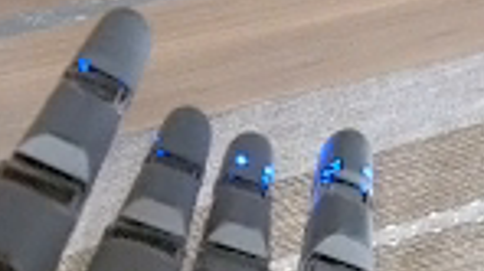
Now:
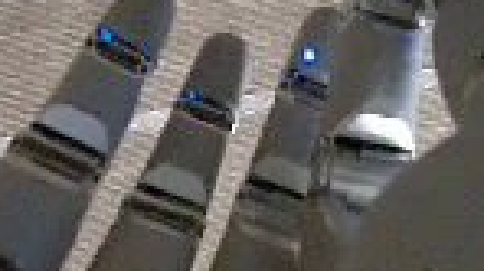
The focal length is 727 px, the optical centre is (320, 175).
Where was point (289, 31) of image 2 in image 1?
out of view
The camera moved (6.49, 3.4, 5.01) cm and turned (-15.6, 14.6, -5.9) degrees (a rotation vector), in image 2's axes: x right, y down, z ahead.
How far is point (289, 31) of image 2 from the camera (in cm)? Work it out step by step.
Match in image 1: out of view, so can't triangulate
Estimated depth ≈ 46.7 cm
